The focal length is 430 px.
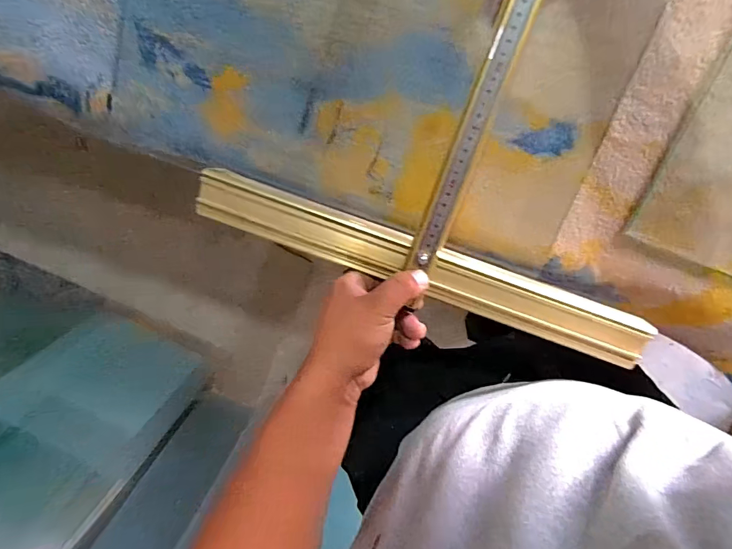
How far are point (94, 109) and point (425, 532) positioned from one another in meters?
0.527

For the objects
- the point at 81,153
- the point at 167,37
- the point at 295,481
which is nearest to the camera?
the point at 295,481

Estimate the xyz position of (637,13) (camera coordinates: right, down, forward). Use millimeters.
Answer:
(244, -235, 383)

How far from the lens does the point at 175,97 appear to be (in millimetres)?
451

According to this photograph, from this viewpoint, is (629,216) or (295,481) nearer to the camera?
(295,481)

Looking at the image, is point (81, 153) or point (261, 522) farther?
point (81, 153)

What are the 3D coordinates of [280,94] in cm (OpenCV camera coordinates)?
(-8.8, -18.6, 44.0)

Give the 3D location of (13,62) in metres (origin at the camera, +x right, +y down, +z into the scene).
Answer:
(-0.382, -0.229, 0.461)

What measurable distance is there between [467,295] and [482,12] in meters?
0.269

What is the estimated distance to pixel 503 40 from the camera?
1.134ft

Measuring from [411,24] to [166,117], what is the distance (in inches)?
10.80

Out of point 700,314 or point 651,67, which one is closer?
point 651,67

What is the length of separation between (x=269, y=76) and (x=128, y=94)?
15.4cm

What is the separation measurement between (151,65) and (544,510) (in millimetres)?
529

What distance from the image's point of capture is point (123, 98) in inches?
17.74

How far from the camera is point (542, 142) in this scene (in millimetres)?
420

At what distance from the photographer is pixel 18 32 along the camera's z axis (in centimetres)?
44.1

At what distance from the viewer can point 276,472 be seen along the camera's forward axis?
1.117ft

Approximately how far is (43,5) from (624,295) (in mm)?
672

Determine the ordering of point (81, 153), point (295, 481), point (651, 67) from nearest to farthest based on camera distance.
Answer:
1. point (295, 481)
2. point (651, 67)
3. point (81, 153)

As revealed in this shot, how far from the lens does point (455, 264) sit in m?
0.426

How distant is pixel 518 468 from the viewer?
30.3 centimetres

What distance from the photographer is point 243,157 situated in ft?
1.517
